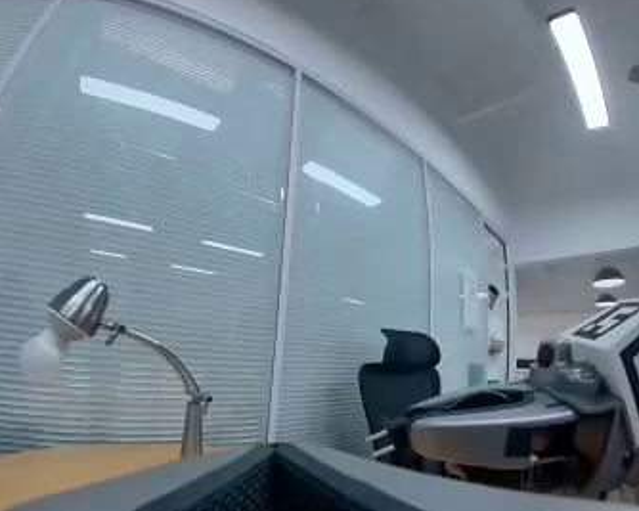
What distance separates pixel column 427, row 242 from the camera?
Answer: 184 centimeters
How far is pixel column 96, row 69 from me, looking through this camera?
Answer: 75 centimeters
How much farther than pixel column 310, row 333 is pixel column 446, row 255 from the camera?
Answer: 92 centimeters
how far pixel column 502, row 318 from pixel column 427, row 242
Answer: 173 centimeters
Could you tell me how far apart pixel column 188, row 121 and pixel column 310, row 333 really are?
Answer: 91 centimeters
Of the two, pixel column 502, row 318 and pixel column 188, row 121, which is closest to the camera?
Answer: pixel column 188, row 121
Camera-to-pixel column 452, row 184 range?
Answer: 231 centimeters
